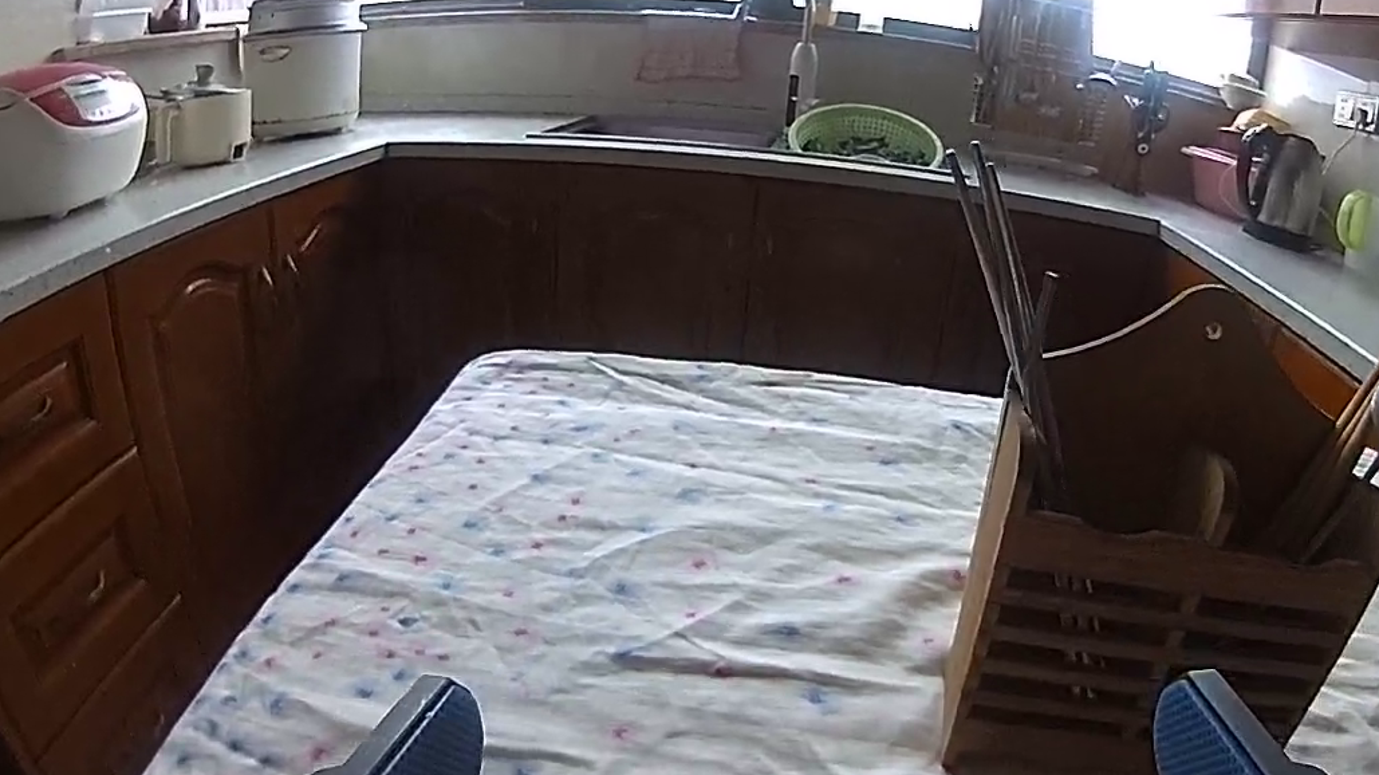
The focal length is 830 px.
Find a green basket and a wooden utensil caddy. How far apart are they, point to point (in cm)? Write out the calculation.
Green basket: at (852, 133), depth ~ 161.5 cm
Wooden utensil caddy: at (1091, 612), depth ~ 26.3 cm
Gap in the image plane ~ 68.8 cm
Depth gap = 161.5 - 26.3 = 135.2 cm
Distance = sqrt(gap in the image plane**2 + depth gap**2) = sqrt(68.8**2 + 135.2**2) = 151.7 cm
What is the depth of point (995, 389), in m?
1.508
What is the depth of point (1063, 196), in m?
1.408
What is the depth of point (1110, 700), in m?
0.280
